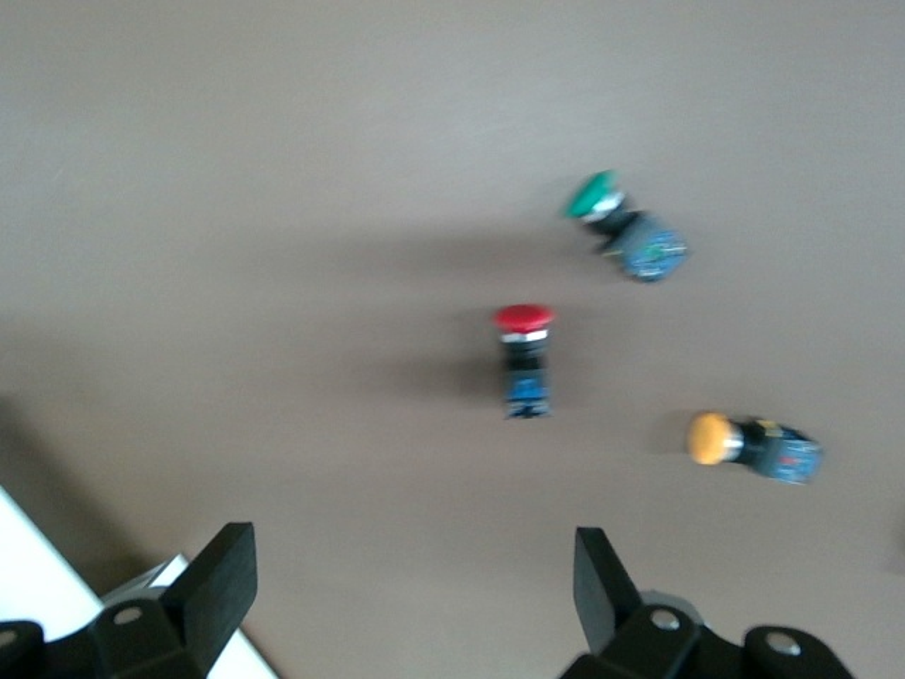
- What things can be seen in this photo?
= Three push buttons with green, red and yellow-orange caps lie on a plain greyish surface, with black gripper jaws and part of a bright white object at the bottom.
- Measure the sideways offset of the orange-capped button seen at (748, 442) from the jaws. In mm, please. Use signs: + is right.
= 226
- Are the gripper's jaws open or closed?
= The gripper's jaws are open, with a wide gap between them.
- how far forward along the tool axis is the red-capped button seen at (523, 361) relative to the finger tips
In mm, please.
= 228
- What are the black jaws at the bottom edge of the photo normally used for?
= They are normally used for gripping and picking up objects.
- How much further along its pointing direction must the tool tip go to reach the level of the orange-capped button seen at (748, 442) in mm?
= 227
